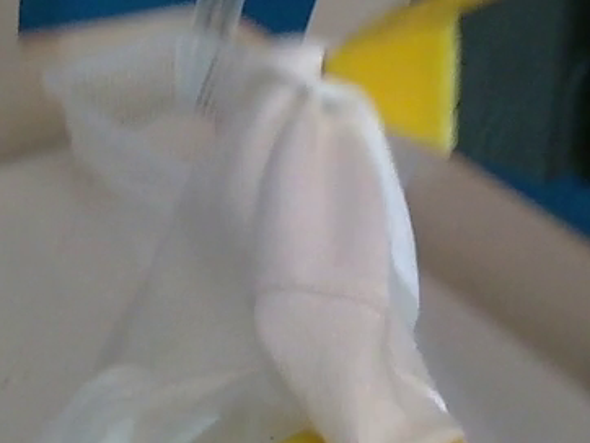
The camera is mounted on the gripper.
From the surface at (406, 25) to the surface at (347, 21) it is 24.1 inches.
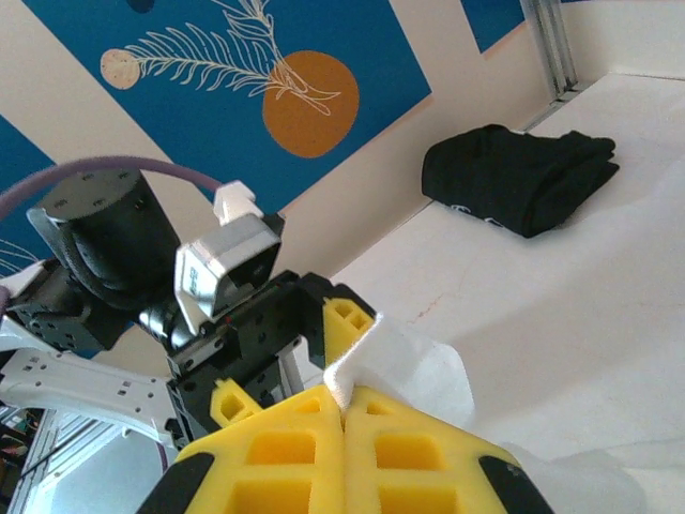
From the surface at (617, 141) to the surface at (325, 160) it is 17.0 inches.
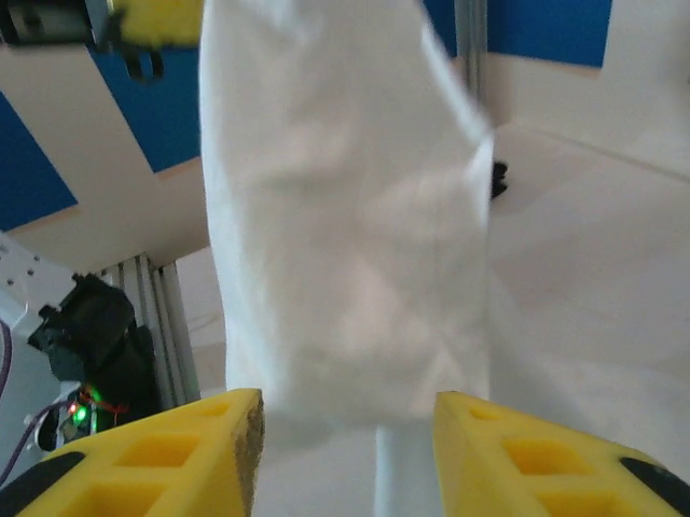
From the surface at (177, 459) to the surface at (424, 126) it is 4.0 inches.
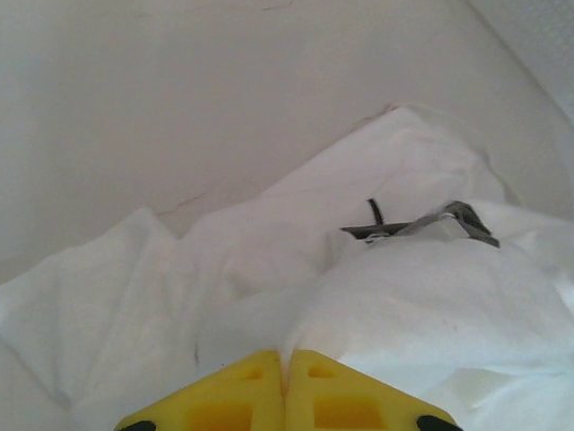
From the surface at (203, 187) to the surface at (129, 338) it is 5.2 inches.
